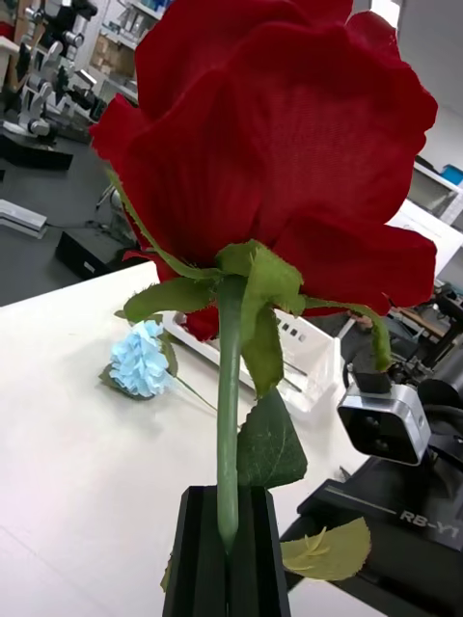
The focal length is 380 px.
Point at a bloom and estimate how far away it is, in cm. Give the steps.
Pixel: (140, 362)
Opposite edges: (133, 329), (142, 395)
Apparent size = √((142 - 133)² + (395 - 329)²) = 67 px
Actual size ≈ 10.8 cm
Depth = focal length · actual size / apparent size = 380 · 10.8 / 67 = 61.3 cm
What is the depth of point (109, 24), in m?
4.875
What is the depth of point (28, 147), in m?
3.227
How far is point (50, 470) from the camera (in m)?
0.429
